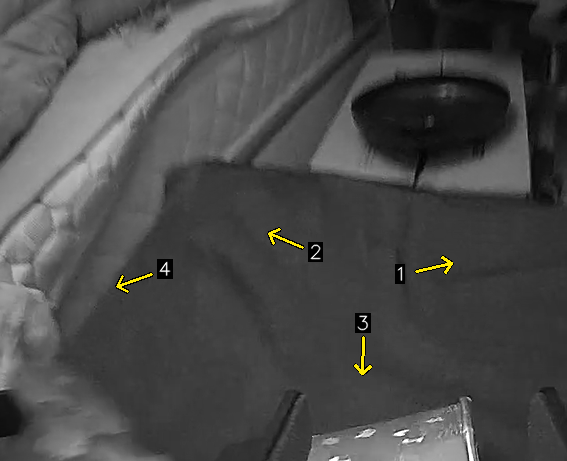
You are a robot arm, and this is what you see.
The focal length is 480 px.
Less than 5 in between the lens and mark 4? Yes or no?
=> No.
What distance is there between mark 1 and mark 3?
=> About 3.1 in.
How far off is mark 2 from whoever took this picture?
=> About 11.9 in.
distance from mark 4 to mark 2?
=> About 4.3 in.
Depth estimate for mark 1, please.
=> About 9.8 in.
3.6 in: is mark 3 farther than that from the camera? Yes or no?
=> Yes.
